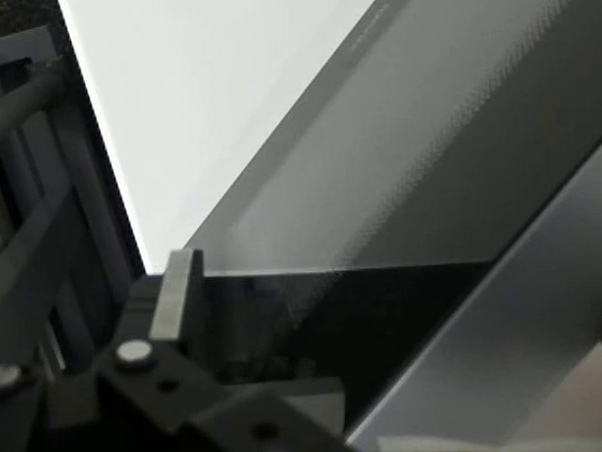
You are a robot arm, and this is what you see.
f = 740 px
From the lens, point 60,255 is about 1.06 m away.
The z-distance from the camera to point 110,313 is 1.31 m.
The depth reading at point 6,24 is 1.21 m.
